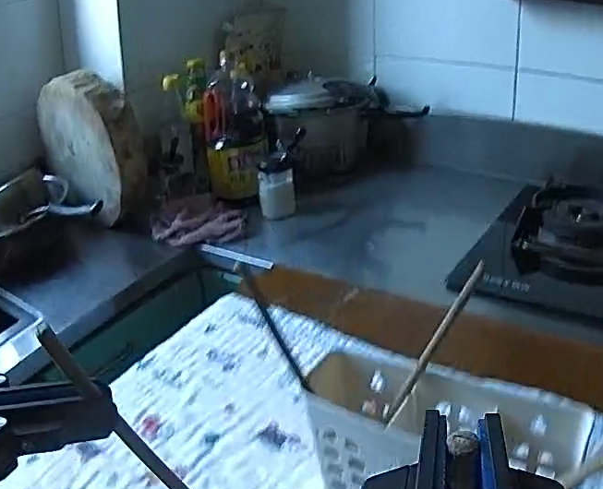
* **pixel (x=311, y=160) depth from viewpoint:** 116.4 cm
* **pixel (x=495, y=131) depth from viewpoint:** 110.1 cm
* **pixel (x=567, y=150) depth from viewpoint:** 102.0 cm
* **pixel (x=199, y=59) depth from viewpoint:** 119.1 cm
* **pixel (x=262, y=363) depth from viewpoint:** 64.6 cm
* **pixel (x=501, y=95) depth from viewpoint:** 109.0 cm
